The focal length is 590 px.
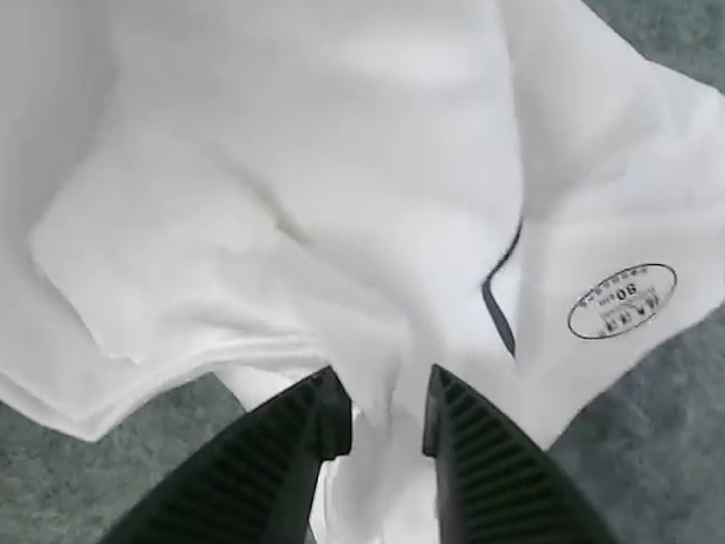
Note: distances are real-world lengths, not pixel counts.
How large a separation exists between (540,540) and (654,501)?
170 millimetres

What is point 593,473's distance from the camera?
0.705 feet

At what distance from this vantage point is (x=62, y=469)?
19.4cm

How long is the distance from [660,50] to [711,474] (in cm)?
15.8

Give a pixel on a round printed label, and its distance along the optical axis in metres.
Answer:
(621,303), 0.161 metres

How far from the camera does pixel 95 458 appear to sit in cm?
19.5

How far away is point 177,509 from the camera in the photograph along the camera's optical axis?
0.289 ft

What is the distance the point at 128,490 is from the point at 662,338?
0.175m

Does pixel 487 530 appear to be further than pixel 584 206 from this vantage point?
No

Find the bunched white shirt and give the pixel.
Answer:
[289,169]

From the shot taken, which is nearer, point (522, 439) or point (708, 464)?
point (522, 439)

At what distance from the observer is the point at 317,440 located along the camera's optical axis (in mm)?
115

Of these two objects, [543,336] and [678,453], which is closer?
[543,336]

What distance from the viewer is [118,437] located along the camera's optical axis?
0.640 ft

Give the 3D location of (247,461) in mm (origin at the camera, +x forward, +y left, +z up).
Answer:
(100, 19, -32)

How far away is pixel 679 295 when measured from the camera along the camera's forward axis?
164mm

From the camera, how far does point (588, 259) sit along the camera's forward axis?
0.154 meters

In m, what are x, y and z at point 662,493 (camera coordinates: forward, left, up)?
(0.219, -0.114, -0.084)
